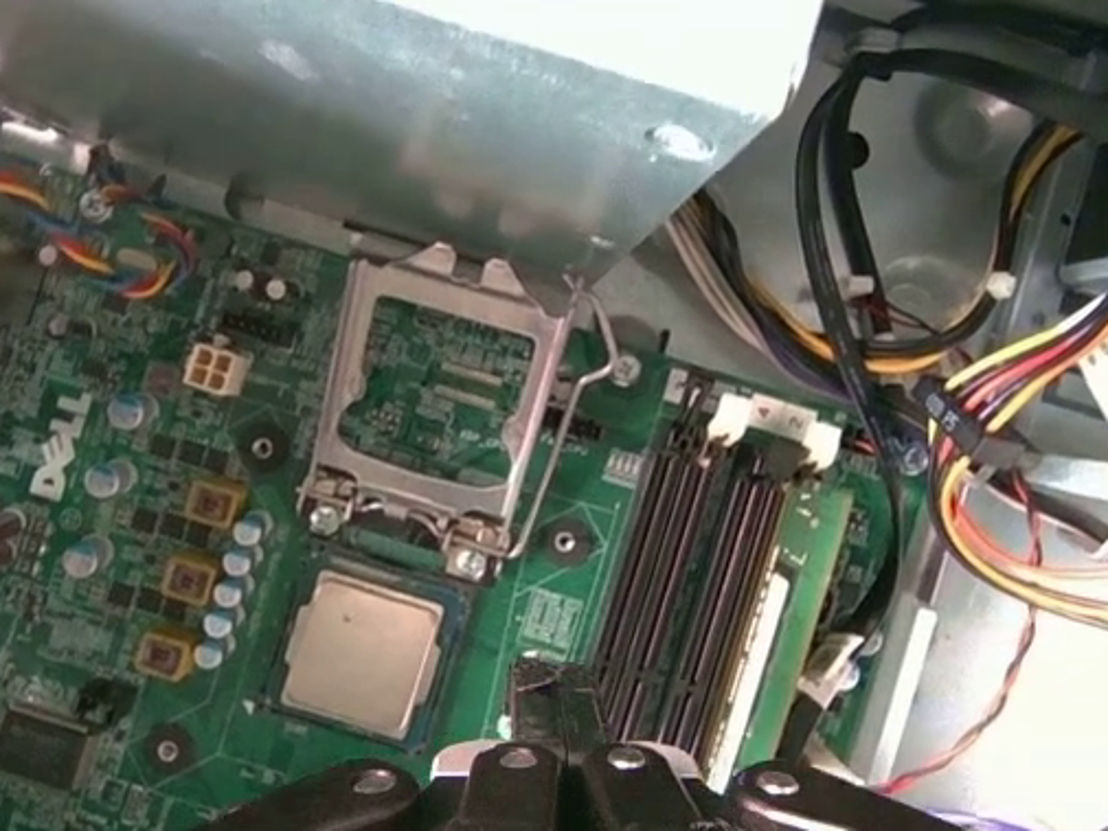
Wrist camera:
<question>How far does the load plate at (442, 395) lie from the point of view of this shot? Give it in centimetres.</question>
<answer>21.0 cm</answer>
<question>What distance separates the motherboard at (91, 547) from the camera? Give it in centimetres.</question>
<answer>20.2 cm</answer>
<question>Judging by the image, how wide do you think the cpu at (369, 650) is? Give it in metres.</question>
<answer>0.034 m</answer>
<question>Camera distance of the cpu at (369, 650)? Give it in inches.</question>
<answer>7.9 in</answer>
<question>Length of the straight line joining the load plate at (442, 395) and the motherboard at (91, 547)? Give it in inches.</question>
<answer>3.5 in</answer>
